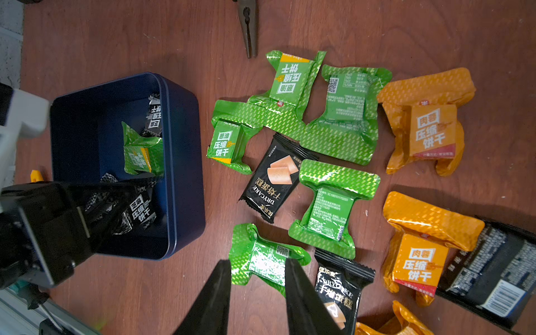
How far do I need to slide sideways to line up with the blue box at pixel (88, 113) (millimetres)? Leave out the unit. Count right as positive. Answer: -264
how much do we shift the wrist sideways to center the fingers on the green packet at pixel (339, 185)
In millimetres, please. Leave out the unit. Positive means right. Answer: 74
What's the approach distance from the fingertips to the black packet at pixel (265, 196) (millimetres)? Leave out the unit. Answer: 102
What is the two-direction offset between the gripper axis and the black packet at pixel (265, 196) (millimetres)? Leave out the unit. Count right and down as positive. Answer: [3, 27]
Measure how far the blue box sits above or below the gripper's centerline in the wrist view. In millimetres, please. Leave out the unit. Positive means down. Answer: -27
